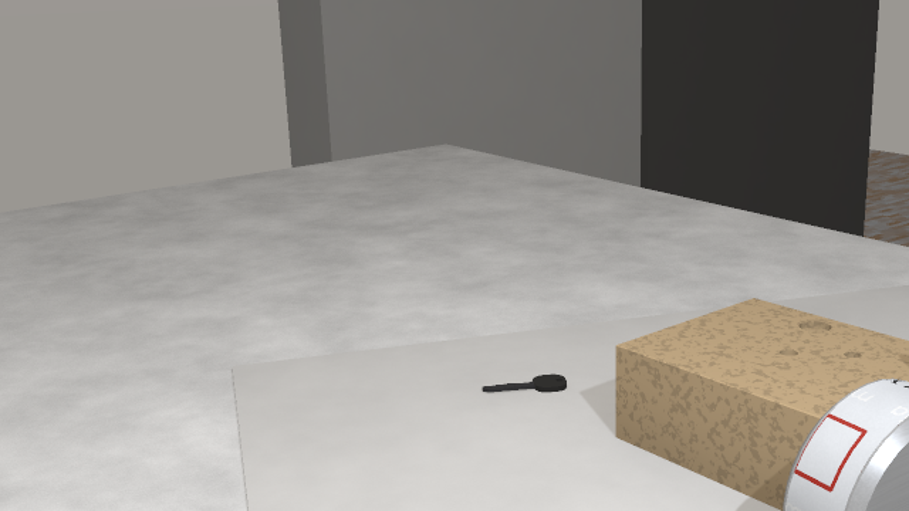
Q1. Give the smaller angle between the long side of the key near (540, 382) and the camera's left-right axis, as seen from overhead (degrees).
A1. 6

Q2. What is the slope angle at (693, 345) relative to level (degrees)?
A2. 0

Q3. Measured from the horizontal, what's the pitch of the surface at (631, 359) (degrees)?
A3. 89

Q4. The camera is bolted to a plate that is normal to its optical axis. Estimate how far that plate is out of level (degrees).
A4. 74

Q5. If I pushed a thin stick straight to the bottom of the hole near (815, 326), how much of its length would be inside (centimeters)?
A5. 0.3

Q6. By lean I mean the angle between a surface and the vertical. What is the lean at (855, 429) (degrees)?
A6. 56

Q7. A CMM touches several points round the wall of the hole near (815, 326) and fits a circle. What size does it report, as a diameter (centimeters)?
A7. 1.6

